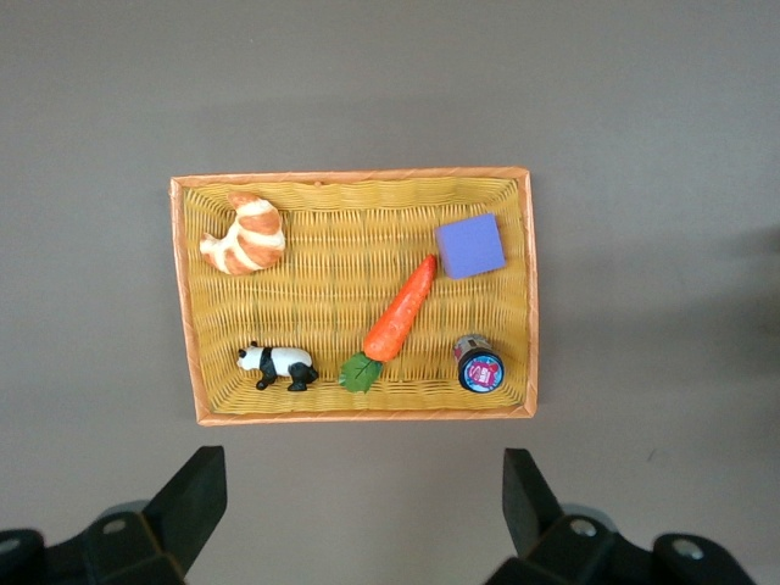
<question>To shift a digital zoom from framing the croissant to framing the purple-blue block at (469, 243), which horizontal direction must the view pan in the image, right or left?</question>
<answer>Right</answer>
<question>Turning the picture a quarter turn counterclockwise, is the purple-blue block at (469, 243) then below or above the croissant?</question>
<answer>Above</answer>
